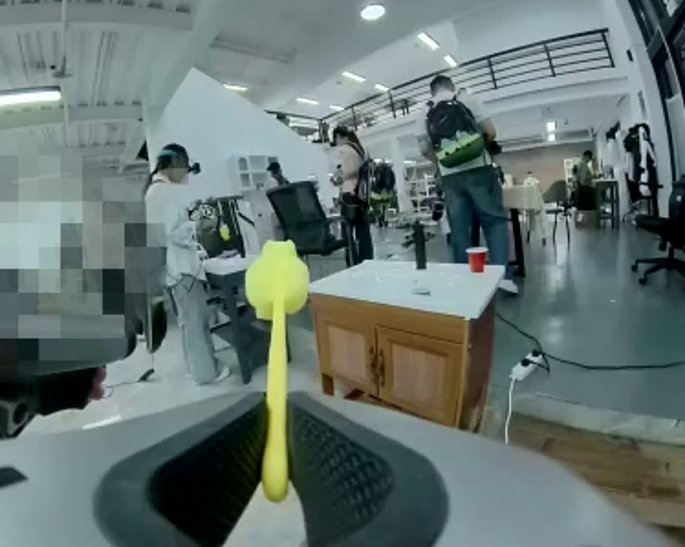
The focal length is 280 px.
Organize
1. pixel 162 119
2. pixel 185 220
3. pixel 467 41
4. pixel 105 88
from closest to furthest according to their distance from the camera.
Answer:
pixel 185 220
pixel 105 88
pixel 162 119
pixel 467 41

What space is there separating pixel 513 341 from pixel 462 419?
3.139ft

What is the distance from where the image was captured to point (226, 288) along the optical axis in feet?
5.056

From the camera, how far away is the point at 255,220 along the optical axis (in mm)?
3609

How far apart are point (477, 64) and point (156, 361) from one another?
278.57 inches

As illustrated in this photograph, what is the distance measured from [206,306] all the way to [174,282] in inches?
10.05

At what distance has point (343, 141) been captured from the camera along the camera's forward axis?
254.0 cm

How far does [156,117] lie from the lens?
270.3 centimetres

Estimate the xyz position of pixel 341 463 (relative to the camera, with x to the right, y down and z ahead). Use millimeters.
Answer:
(2, 57, 75)

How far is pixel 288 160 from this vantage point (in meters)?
5.022

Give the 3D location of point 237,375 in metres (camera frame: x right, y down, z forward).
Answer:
(-0.691, 0.712, 1.727)

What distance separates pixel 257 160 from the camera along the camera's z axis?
14.512ft

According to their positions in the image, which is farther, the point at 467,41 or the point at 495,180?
the point at 467,41

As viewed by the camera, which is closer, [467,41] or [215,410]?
[215,410]

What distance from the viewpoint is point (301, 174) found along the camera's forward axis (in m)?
5.302

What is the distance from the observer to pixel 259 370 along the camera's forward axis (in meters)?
1.783

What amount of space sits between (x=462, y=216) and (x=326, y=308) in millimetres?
1266

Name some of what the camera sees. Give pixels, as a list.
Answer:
- brush [275,330]
